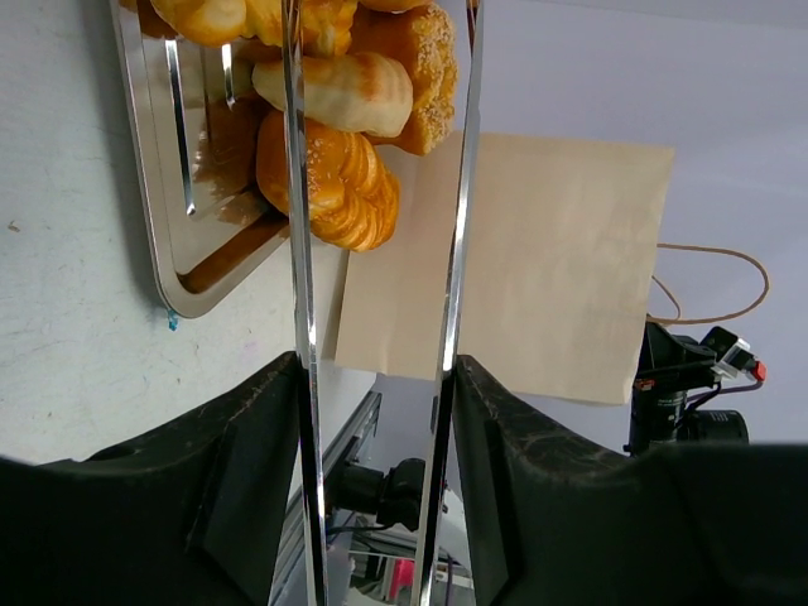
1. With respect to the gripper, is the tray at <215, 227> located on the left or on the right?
left
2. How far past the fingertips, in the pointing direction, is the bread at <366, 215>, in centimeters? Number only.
21.5
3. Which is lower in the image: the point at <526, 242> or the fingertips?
the fingertips
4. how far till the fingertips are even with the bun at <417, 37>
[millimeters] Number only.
295
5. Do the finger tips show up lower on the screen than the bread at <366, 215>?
yes
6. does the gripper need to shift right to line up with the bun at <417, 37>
yes
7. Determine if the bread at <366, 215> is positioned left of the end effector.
yes
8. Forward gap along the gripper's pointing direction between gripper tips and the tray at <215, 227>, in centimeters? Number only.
11.6
